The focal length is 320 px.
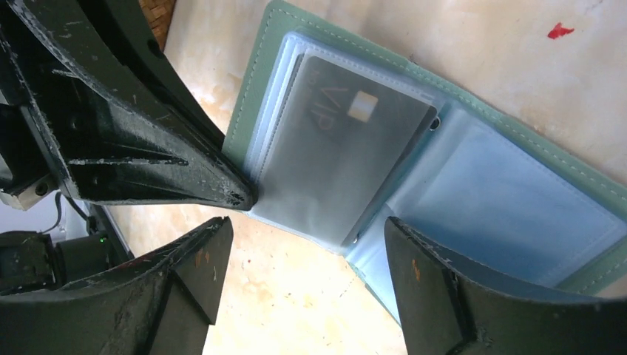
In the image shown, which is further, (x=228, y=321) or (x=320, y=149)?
(x=228, y=321)

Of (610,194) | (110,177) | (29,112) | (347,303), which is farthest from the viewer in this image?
(347,303)

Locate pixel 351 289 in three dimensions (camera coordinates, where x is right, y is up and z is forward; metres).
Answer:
(0.021, -0.062, 0.180)

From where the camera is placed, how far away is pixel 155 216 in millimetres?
368

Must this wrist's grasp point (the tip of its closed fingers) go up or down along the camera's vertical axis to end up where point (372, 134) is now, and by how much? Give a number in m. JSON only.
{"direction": "up", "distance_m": 0.039}

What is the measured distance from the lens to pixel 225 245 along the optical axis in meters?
0.14

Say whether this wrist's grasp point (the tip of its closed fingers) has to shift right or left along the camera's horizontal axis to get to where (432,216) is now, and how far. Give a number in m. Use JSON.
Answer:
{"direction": "right", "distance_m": 0.053}

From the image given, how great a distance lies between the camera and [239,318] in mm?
268

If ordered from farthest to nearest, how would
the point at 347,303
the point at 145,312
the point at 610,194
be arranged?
the point at 347,303 > the point at 610,194 > the point at 145,312

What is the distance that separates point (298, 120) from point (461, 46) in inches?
2.79

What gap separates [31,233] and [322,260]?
0.45 meters

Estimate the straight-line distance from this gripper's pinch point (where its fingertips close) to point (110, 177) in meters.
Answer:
0.10

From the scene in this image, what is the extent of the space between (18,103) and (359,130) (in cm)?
12.8

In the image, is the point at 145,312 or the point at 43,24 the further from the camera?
the point at 43,24

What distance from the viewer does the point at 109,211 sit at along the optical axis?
495 millimetres

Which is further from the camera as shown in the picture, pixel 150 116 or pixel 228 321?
pixel 228 321

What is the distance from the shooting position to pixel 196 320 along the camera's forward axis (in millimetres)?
105

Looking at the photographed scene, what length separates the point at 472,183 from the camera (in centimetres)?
12.1

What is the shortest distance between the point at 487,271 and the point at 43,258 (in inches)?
20.50

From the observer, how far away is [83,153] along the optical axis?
0.14m

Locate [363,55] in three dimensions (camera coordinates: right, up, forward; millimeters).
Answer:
(20, 49, 127)

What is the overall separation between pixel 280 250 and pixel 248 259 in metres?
0.04

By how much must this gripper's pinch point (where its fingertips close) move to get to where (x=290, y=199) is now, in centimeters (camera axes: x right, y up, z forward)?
(-0.7, 1.1, 0.4)

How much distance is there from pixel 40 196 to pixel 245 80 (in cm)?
10.6

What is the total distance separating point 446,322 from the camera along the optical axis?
3.16 inches

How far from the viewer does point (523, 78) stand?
113mm

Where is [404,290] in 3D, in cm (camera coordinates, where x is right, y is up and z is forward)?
(3.3, -4.1, 11.8)
